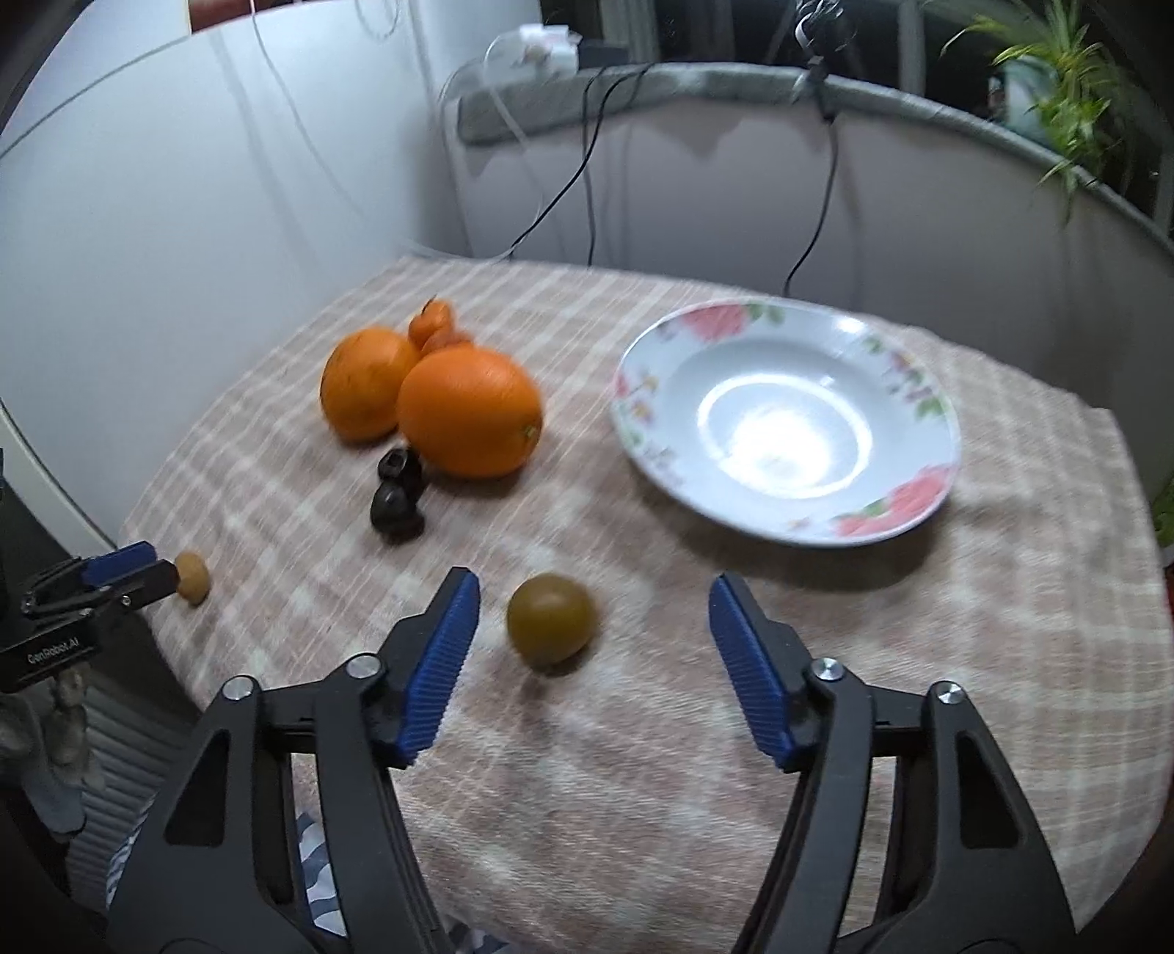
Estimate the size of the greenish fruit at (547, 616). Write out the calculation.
Real span ≈ 3.2 cm
Edge pixels: (521, 584), (578, 654)
Apparent span = √((578 − 521)² + (654 − 584)²) = 90 px
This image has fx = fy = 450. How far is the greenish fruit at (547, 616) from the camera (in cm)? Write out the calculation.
Distance from the camera = focal length × real span / apparent span = 450 × 3.2 / 90 = 16.0 cm
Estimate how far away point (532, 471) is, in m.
0.228
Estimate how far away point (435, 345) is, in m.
0.266
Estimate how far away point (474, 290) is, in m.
0.391
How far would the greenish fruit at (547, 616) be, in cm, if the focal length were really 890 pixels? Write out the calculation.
Distance from the camera = focal length × real span / apparent span = 890 × 3.2 / 90 = 31.6 cm
